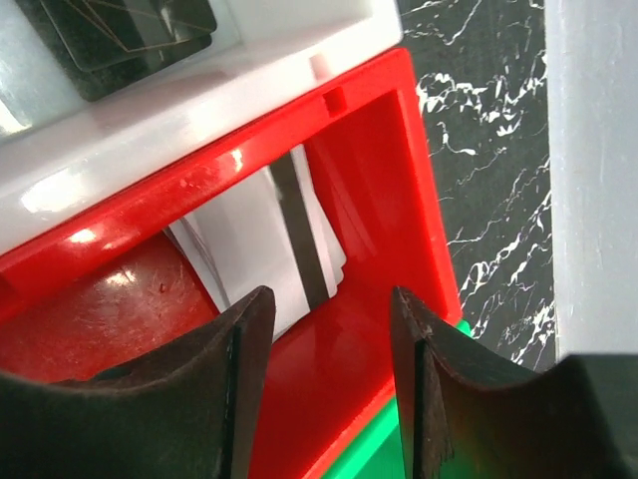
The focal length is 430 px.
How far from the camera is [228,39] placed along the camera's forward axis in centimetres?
17.5

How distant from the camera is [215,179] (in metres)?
0.10

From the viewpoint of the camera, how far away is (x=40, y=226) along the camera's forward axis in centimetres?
8.6

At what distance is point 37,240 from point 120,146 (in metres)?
0.02

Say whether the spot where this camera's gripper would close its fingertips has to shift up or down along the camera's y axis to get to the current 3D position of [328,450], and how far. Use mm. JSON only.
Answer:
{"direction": "down", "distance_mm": 55}

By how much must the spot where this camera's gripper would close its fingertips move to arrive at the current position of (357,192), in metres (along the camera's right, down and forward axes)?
(0.013, -0.039, 0.032)

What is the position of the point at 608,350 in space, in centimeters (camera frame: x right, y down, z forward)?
(34.0, 13.1, 47.8)

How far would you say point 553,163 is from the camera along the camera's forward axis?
0.40 meters

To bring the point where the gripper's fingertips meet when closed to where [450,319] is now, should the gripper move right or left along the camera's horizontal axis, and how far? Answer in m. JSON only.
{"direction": "right", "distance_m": 0.054}

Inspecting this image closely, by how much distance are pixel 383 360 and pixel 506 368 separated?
0.351 feet

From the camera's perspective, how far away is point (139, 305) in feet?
0.58

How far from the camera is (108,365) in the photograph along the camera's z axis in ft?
0.57

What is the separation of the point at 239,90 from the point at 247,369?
0.07 m

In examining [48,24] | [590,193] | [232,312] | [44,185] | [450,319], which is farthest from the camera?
[590,193]

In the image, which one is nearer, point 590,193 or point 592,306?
point 590,193

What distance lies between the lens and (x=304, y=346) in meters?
0.20

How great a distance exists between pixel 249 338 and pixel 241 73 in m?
0.07

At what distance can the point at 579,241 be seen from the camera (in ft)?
1.42

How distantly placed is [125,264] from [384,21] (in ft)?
0.41

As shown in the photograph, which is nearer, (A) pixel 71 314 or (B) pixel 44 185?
(B) pixel 44 185

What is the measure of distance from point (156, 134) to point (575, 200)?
433 millimetres

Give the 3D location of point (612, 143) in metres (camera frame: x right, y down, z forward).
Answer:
(0.259, -0.085, 0.361)

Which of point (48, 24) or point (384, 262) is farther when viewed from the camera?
point (384, 262)

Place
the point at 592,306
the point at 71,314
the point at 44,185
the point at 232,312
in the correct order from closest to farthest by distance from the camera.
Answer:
the point at 44,185 → the point at 232,312 → the point at 71,314 → the point at 592,306

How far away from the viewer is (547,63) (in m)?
0.35

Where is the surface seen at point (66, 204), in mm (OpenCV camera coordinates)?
(-50, -7, 89)

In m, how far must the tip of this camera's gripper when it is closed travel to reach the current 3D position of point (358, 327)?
0.05
